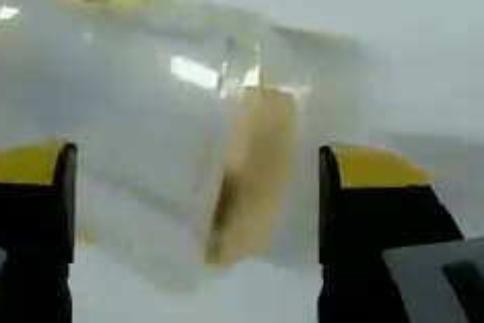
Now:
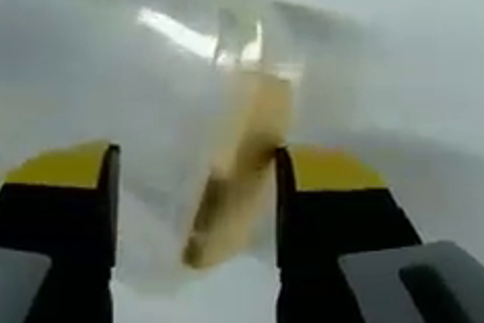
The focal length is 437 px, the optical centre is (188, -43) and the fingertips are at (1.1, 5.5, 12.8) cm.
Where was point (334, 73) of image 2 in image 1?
[338, 85]
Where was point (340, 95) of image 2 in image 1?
[345, 105]
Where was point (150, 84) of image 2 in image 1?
[164, 108]
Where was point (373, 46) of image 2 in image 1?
[376, 59]
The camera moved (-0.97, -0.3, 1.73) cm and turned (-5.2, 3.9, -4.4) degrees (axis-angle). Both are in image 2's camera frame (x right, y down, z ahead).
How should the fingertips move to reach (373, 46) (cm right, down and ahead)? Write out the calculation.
Same point in image 1: (376, 59)
Lens distortion: significant, but it mostly cancels in the depth
Without the rotation = (376, 59) rotated by (5.2, -3.9, 4.4) degrees = (332, 28)
Shift in x = 332 − 373 = -41 px
Pixels from centre = 332 − 188 = 144 px
Depth = (focal length × move right − pixels from centre × move ahead) ÷ shift = (437 × (-0.97) − 144 × 1.73) ÷ (-41) = (-423.89 − 249.12) ÷ (-41) = -673.01 ÷ (-41) = 16.4 cm
Right of the camera ≈ 7.5 cm
Down from the camera ≈ 3.6 cm
Offset = (right, down, depth) − fingertips = (7.5, 3.6, 16.4) − (1.1, 5.5, 12.8) = (6.4, -1.9, 3.6) cm
Would the fingertips close on that exact spot? no
